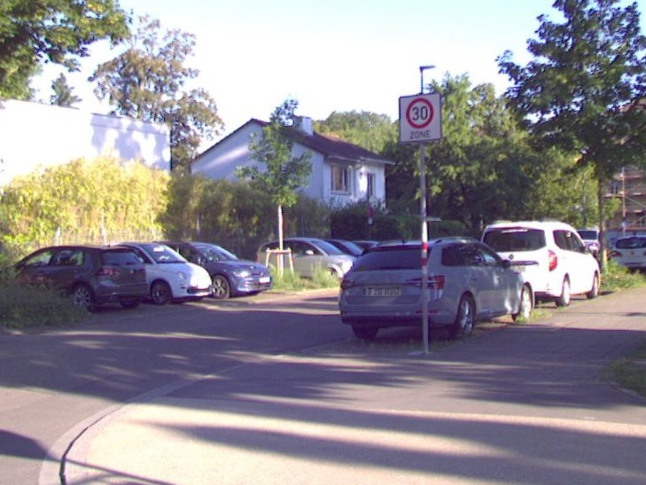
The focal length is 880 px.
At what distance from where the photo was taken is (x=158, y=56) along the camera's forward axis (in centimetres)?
6413

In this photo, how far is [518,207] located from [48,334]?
47.7m

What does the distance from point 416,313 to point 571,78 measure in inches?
553

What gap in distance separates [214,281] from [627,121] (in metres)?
11.9

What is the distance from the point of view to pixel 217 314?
64.9 feet

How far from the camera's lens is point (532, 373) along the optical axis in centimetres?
899

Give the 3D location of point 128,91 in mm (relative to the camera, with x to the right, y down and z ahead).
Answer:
(-13262, -10017, 59448)

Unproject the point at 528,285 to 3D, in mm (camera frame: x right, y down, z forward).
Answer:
(3515, 707, 15499)

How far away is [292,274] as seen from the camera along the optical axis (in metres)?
26.8

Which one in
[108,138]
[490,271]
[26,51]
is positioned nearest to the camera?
[490,271]

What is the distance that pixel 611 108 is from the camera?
2623cm

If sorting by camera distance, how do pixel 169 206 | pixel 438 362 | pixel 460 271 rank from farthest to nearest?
pixel 169 206 > pixel 460 271 > pixel 438 362

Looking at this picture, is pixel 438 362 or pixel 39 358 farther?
pixel 39 358

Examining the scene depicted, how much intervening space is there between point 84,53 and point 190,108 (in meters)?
43.9

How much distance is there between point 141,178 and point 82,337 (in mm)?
14476

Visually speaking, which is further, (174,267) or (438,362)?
(174,267)

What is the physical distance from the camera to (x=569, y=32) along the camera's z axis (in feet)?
77.1

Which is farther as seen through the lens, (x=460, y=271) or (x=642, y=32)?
(x=642, y=32)

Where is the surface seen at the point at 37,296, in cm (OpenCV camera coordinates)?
(-576, 106, 1752)

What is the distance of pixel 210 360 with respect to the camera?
1178 cm

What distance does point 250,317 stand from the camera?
18247 mm

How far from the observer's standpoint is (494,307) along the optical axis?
45.5ft

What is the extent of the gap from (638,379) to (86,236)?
21.4 meters
